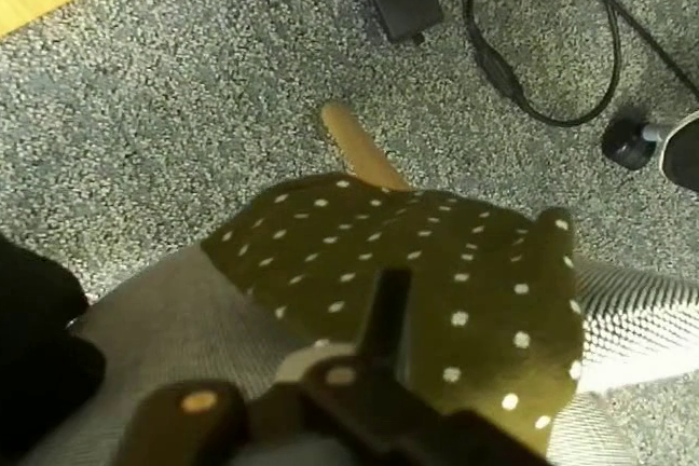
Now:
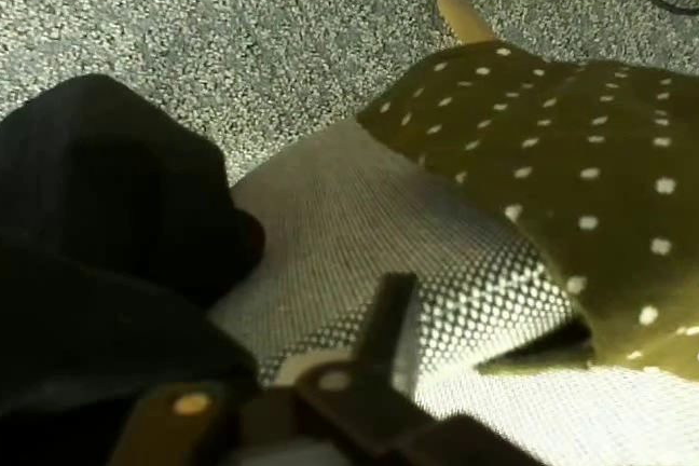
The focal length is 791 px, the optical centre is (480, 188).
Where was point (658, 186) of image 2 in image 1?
[453, 318]
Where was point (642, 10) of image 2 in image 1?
[520, 121]
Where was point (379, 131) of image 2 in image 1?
[219, 260]
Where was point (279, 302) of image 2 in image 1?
[105, 436]
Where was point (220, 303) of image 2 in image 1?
[47, 438]
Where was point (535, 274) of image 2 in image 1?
hidden
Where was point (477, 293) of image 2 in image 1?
hidden
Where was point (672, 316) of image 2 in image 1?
hidden
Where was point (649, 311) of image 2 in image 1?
hidden
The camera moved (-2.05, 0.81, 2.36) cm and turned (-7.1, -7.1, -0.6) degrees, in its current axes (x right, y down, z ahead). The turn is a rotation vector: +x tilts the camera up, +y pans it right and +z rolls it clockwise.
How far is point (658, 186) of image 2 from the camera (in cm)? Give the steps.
In image 1: (453, 318)
Lens distortion: small
Without the rotation = (453, 318) rotated by (7.1, 7.1, 0.6) degrees = (550, 219)
Disparity in x = 550 - 658 = -108 px
Pixels from centre = 550 - 480 = 70 px
Depth = (focal length * move right - pixels from centre * move ahead) / disparity = (791 * (-2.05) - 70 * 2.36) / (-108) = (-1621.55 - 165.2) / (-108) = -1786.75 / (-108) = 16.5 cm
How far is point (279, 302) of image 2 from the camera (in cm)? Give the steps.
In image 1: (105, 436)
Lens distortion: small
Without the rotation = (105, 436) rotated by (7.1, 7.1, 0.6) degrees = (226, 320)
Disparity in x = 226 - 279 = -53 px
Pixels from centre = 226 - 480 = -254 px
Depth = (focal length * move right - pixels from centre * move ahead) / disparity = (791 * (-2.05) - (-254) * 2.36) / (-53) = (-1621.55 - (-599.44)) / (-53) = -1022.11 / (-53) = 19.3 cm
